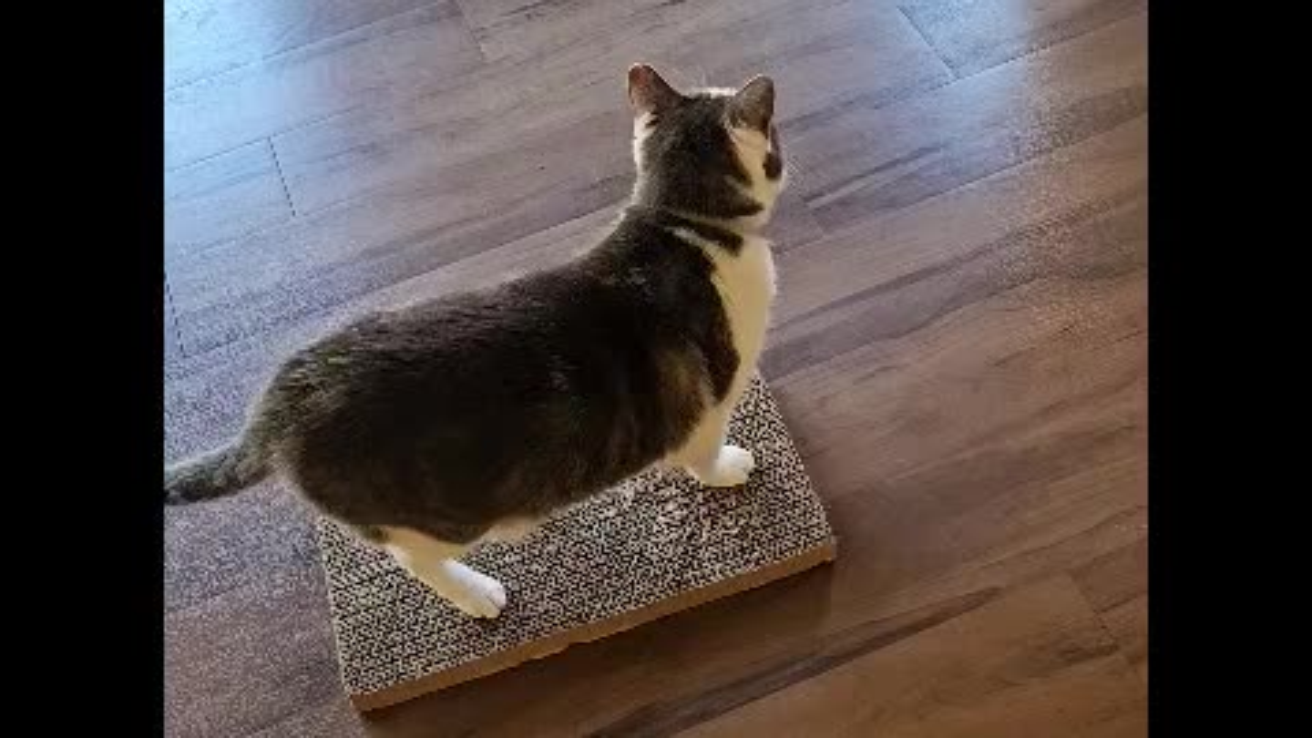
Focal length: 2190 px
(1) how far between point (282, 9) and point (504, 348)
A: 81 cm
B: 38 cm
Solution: A
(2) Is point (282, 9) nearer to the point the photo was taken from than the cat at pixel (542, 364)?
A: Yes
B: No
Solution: B
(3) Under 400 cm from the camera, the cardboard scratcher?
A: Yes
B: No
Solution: A
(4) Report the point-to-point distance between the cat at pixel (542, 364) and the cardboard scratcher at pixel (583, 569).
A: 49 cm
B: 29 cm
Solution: B
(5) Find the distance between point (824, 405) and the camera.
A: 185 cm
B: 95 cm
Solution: A
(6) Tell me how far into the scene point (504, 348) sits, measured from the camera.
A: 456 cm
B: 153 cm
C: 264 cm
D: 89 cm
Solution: B
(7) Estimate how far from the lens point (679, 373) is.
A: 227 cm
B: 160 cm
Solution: B
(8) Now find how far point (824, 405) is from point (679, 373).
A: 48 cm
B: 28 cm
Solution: B
